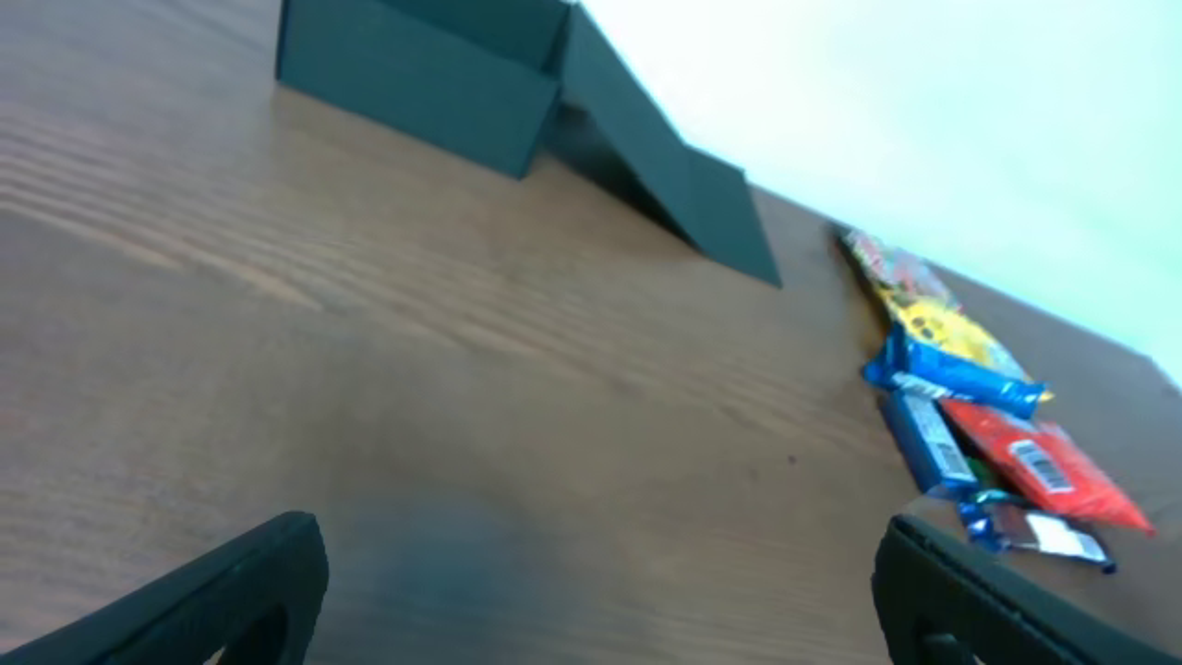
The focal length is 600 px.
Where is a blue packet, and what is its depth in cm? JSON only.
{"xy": [913, 368], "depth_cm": 46.0}
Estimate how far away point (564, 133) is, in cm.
54.0
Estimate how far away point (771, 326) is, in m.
0.47
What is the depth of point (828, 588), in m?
0.32
